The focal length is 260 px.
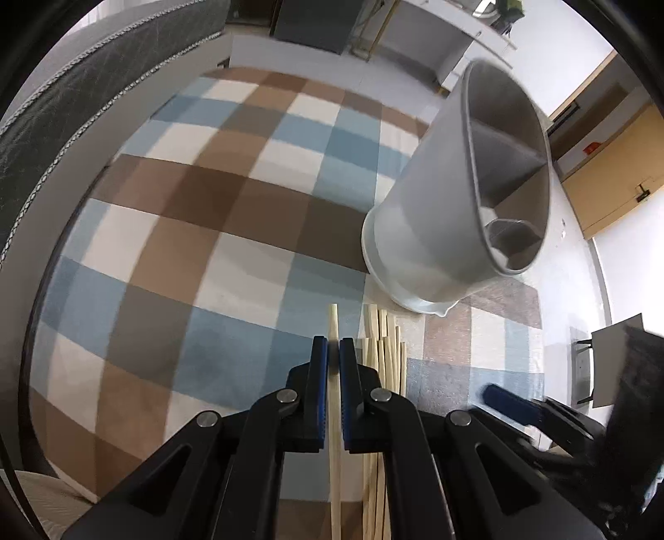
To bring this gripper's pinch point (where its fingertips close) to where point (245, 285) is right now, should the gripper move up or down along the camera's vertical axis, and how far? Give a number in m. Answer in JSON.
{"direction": "up", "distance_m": 0.033}

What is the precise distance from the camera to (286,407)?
0.073 m

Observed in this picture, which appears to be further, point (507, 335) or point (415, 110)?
point (415, 110)

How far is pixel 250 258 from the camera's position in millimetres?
193

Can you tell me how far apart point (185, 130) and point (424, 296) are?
30.0 cm

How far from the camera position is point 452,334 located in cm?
22.6

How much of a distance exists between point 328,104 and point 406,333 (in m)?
0.317

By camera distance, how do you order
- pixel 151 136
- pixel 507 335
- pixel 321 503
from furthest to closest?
pixel 507 335 → pixel 151 136 → pixel 321 503

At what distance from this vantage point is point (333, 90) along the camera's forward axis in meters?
0.317

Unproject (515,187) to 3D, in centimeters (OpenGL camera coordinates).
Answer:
(14.3, 7.4, -15.1)

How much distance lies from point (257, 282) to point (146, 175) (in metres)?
0.165

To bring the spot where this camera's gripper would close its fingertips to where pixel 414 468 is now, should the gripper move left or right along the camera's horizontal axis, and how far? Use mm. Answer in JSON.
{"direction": "right", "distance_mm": 21}

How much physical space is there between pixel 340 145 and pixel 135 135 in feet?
0.829

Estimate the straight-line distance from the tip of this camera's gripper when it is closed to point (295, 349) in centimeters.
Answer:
5.7

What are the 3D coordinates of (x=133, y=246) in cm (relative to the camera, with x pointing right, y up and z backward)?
(-16.4, 3.1, -16.4)

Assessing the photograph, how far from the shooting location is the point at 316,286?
0.660ft

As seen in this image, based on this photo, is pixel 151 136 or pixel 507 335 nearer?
pixel 151 136

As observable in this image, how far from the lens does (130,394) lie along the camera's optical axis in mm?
129

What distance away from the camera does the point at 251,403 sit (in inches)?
6.20

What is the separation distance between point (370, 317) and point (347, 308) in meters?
0.021

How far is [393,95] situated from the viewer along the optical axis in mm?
1097

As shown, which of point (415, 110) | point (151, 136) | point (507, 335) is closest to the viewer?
point (151, 136)

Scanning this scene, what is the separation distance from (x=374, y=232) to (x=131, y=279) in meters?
0.200

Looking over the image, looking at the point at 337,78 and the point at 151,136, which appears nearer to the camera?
the point at 151,136

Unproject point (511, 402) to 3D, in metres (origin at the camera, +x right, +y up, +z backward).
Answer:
(0.139, -0.092, -0.146)

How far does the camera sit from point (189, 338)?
15.9cm

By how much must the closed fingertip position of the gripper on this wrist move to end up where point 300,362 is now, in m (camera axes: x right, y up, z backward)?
(-0.022, -0.022, -0.047)
